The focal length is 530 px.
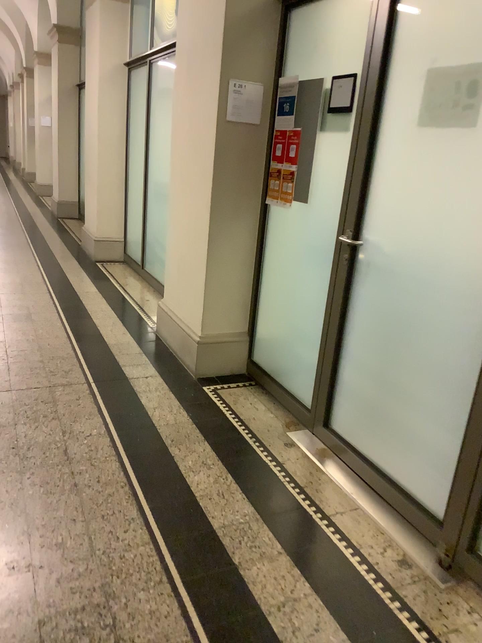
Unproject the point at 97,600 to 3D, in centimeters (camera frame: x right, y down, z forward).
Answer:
(-44, 88, 164)

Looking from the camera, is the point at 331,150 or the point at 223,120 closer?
the point at 331,150

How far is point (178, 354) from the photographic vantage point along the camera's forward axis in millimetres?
3541

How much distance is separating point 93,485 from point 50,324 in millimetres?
2123

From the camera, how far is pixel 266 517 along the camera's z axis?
6.85ft

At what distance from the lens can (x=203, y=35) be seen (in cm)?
303

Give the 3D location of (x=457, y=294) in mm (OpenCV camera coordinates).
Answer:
(785, -74, 1927)

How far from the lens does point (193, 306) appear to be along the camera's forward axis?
133 inches

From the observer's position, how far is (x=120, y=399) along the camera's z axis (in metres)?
2.92

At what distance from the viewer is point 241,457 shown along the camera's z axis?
8.18ft

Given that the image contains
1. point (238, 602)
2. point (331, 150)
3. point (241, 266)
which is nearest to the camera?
point (238, 602)

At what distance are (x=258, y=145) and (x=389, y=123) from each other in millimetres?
1035

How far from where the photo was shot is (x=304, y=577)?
1.81 meters

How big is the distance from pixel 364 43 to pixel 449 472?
1782 mm

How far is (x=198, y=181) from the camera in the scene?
3.29 m

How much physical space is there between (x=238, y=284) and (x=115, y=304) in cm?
175

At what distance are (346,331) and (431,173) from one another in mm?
855

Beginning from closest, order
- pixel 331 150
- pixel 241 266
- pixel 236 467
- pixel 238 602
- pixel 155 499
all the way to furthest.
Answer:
pixel 238 602 < pixel 155 499 < pixel 236 467 < pixel 331 150 < pixel 241 266

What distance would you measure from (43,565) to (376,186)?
1.94 metres

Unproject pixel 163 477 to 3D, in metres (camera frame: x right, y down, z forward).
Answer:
(-0.33, 0.70, 2.27)

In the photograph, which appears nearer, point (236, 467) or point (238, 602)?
point (238, 602)

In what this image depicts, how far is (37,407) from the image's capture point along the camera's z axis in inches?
109

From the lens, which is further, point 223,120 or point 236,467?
point 223,120
